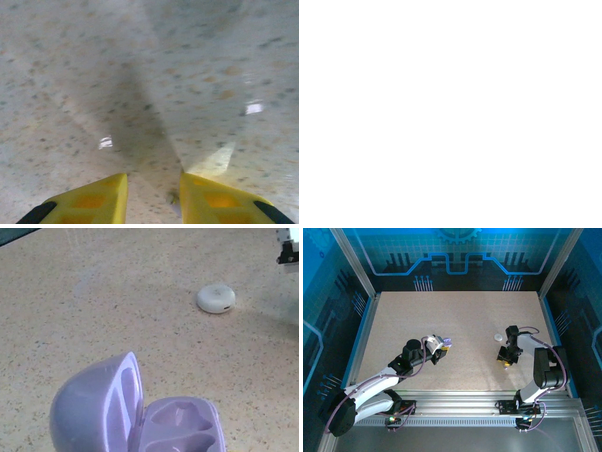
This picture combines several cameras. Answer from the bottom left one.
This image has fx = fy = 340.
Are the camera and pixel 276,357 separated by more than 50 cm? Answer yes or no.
no
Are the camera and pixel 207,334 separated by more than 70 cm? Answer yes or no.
no
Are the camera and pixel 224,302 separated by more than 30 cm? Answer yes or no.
yes
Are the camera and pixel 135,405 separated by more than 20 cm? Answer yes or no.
no
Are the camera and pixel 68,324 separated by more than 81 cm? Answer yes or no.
no
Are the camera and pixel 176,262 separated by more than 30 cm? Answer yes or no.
yes
